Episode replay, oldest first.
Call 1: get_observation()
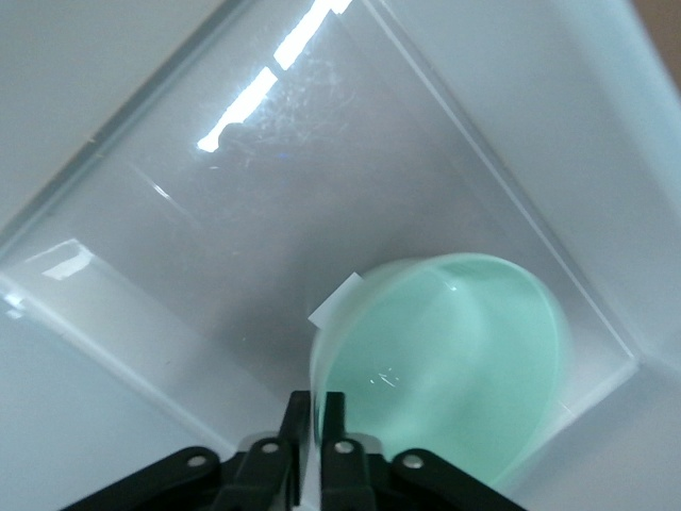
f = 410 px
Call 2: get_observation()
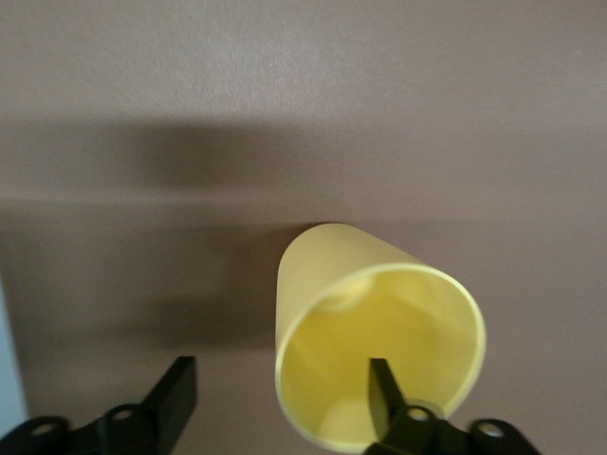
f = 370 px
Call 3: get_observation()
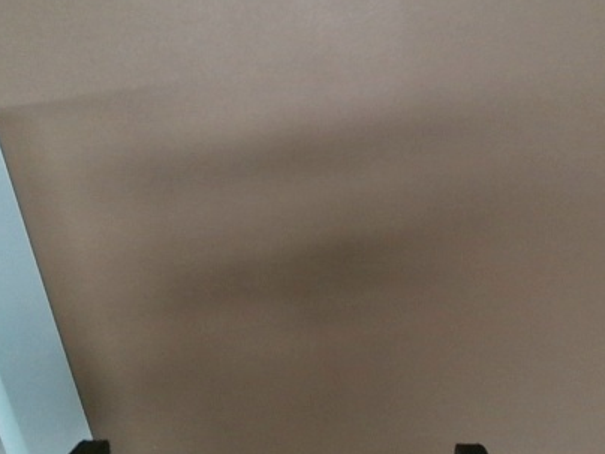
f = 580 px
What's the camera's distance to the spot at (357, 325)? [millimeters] 427
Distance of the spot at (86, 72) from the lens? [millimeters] 374
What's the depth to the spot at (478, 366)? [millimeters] 436
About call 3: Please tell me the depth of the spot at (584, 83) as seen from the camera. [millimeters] 367
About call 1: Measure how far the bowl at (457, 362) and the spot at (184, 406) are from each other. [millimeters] 148
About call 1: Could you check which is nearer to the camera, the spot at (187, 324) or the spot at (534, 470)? spot at (187, 324)
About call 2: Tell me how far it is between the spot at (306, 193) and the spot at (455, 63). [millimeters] 100
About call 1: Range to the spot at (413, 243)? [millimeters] 207
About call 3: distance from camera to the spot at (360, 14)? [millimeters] 360
